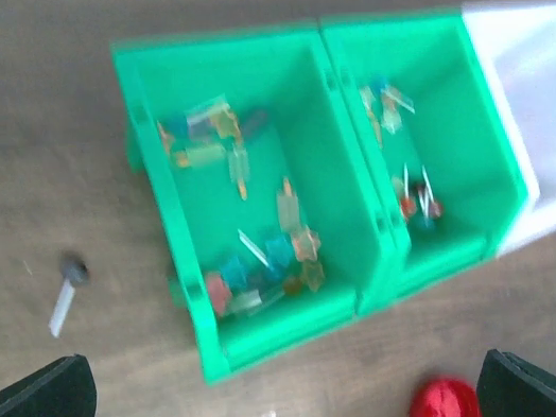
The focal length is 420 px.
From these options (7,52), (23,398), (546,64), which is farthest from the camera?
(546,64)

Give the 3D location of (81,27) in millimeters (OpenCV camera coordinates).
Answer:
(-132, -122, 284)

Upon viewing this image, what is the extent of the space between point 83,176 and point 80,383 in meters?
0.203

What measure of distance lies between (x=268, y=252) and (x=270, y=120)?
0.324 ft

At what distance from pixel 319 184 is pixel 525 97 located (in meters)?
0.239

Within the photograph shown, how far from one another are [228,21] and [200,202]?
14.5cm

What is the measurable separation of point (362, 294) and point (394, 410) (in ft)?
0.367

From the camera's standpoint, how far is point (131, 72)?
210 millimetres

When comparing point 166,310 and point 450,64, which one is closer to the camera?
point 166,310

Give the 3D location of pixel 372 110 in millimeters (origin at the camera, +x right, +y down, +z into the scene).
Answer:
(79, -81, 347)

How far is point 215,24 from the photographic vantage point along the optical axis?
320 millimetres

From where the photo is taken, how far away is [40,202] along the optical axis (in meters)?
0.253

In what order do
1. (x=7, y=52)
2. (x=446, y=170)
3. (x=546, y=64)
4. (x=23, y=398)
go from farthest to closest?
(x=546, y=64) → (x=446, y=170) → (x=7, y=52) → (x=23, y=398)

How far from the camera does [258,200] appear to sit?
30.0 cm

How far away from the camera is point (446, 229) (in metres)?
0.337

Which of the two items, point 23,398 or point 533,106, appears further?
point 533,106

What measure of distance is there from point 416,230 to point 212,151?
0.175 metres

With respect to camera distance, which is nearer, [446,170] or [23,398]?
[23,398]

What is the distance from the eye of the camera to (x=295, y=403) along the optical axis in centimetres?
28.1

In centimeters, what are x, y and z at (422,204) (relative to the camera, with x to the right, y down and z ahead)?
(12.0, -0.3, 34.2)

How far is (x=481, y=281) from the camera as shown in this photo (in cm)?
36.0

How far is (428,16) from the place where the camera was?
28.8 cm

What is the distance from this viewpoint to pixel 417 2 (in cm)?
40.1
